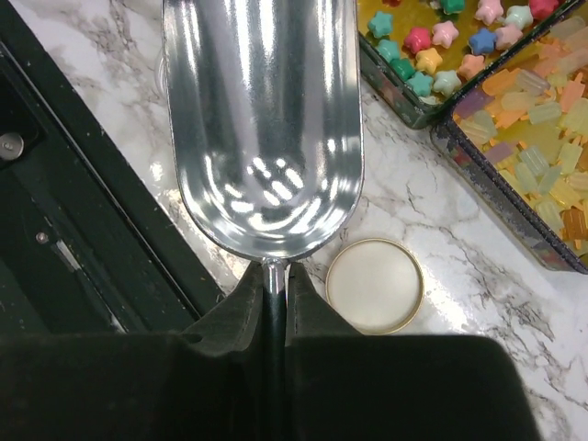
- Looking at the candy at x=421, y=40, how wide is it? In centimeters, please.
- Approximately 2.3 cm
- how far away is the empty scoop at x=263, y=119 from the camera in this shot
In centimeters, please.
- Approximately 11.3 cm
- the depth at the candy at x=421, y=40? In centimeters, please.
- Approximately 32.6 cm
